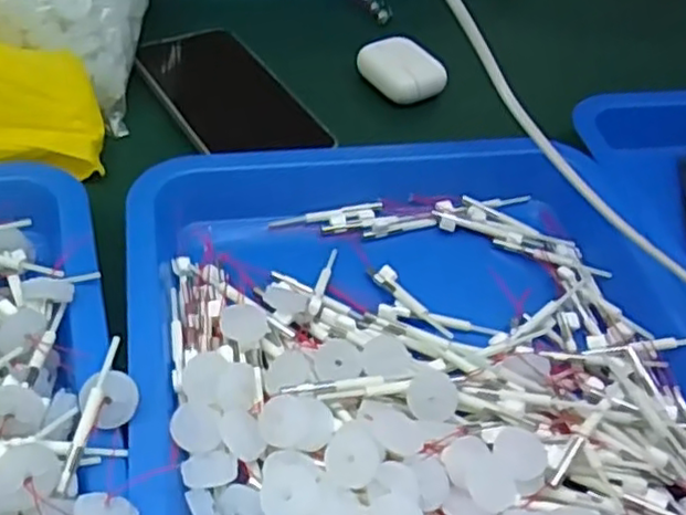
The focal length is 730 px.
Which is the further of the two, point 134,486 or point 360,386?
point 360,386

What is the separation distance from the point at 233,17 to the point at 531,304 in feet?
1.201

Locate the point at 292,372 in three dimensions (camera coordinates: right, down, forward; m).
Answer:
(-0.022, 0.050, 0.315)

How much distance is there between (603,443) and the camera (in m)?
0.308

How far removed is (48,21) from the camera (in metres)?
0.430

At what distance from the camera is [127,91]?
46.0 cm

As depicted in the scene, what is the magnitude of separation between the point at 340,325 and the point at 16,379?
0.463ft

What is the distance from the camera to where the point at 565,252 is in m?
0.395

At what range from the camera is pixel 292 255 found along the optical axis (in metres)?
0.385

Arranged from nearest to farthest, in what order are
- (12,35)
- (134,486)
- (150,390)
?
1. (134,486)
2. (150,390)
3. (12,35)

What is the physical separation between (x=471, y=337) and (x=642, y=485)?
0.321 feet

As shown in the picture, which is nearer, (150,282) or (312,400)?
(312,400)

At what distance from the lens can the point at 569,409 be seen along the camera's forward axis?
312 mm

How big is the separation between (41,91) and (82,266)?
0.433 ft

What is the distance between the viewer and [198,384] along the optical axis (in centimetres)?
29.8

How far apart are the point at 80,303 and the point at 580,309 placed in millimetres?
240

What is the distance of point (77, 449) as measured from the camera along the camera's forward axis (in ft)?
0.858

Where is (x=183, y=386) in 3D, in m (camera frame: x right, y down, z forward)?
(-0.064, 0.052, 0.297)

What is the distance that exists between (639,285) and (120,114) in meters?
0.313

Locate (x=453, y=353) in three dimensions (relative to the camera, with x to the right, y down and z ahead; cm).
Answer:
(5.0, 4.3, 33.3)

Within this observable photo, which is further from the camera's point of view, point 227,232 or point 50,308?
point 227,232

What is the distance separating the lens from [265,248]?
387 millimetres

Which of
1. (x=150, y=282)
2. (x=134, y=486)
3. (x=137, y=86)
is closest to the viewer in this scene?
(x=134, y=486)
